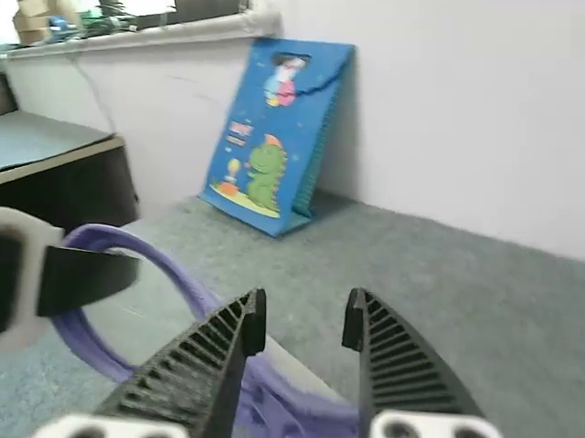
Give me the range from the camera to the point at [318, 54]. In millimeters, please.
542 mm
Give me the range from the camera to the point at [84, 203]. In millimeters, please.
1245 mm
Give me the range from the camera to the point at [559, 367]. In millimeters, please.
316 mm
